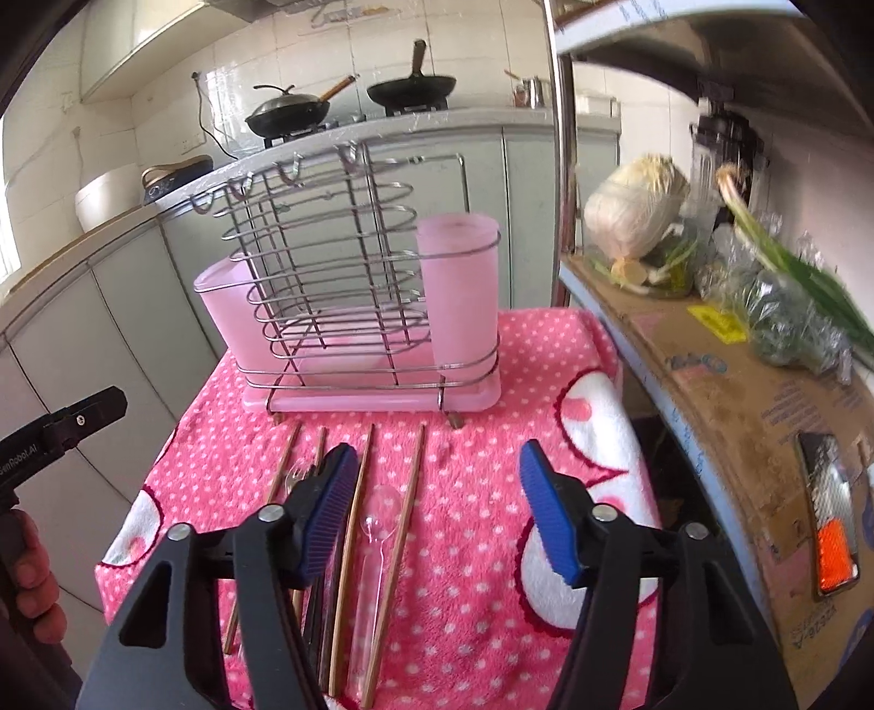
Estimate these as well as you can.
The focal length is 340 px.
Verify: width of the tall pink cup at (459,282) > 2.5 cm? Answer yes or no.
Yes.
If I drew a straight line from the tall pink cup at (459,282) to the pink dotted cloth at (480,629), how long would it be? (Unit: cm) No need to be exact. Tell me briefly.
approx 23 cm
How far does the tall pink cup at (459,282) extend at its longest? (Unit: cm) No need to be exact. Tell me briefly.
14 cm or so.
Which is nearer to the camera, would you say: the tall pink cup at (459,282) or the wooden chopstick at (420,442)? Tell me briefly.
Closer: the tall pink cup
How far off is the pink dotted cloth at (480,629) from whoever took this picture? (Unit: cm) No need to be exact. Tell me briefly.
Roughly 16 cm from the viewpoint.
